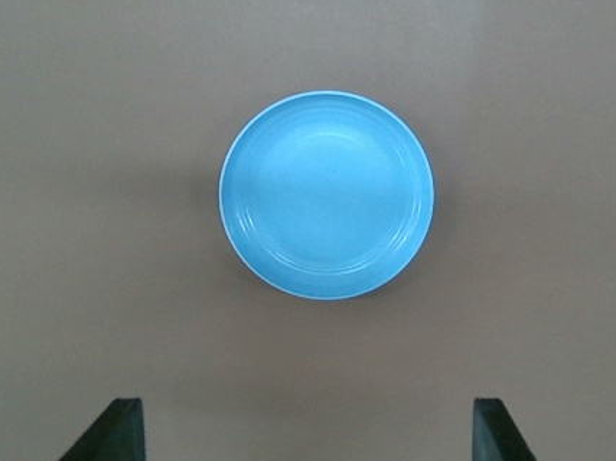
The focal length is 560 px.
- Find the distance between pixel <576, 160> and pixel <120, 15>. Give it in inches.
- 17.6in
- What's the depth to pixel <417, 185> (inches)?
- 20.4in
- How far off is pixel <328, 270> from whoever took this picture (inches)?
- 21.5in
